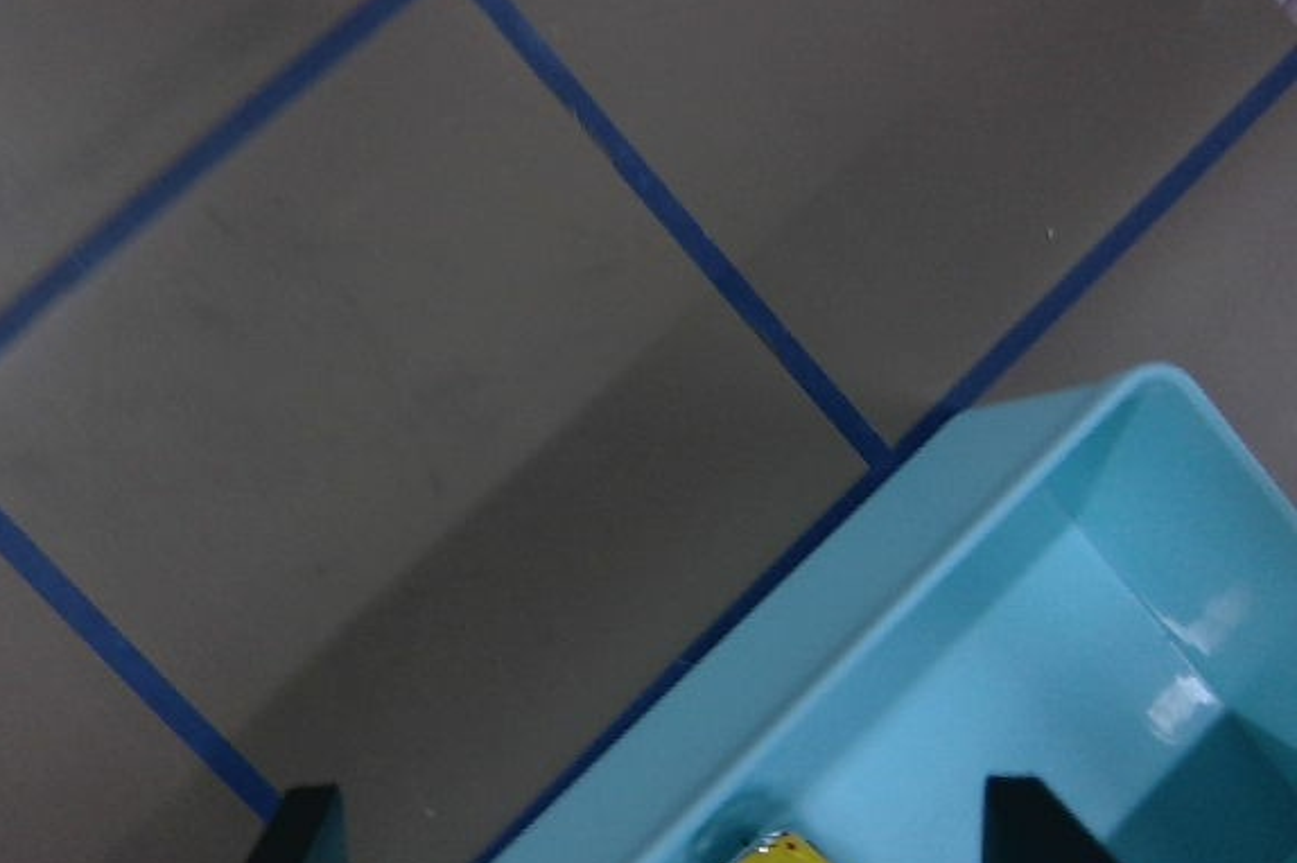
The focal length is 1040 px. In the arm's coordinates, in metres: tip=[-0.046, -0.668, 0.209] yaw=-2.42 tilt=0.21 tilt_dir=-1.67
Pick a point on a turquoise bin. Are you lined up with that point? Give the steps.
Turquoise bin: at (1058, 604)
Going straight down, the gripper lands at: (528, 620)
Error right in the image ≈ 0.198 m
Error up in the image ≈ 0.000 m
Image right, in the arm's axes = (cos(yaw), sin(yaw)) = (cos(-2.42), sin(-2.42)) = (-0.751, -0.661)
Image up, in the arm's axes = (-sin(yaw), cos(yaw)) = (0.661, -0.751)
Move = error right * image right + error up * image up = 0.198 * (-0.751, -0.661) + 0.000 * (0.661, -0.751) = (-0.149, -0.131) m
New position = tip + move = (-0.046, -0.668) + (-0.149, -0.131) = (-0.195, -0.799) m
Length of the move = sqrt((-0.149)^2 + (-0.131)^2) = 0.198 m
Lined up (within 0.02 m)? 0.198 >= 0.02, so no
